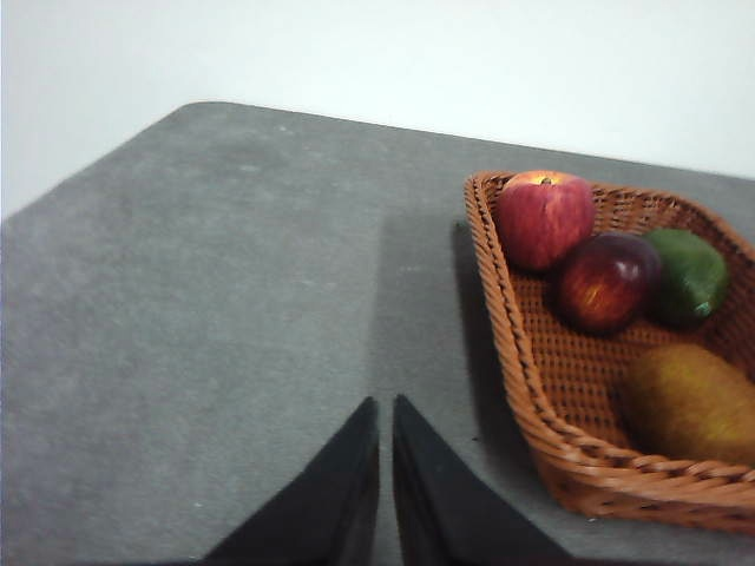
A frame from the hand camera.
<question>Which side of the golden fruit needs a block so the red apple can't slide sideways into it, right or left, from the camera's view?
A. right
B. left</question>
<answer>B</answer>
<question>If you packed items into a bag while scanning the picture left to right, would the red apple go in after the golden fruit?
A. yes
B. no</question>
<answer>B</answer>
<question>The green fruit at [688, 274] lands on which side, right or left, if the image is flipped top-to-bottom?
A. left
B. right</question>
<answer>B</answer>
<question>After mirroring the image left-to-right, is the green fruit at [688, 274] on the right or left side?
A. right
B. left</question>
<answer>B</answer>
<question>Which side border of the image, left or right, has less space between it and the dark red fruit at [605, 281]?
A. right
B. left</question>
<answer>A</answer>
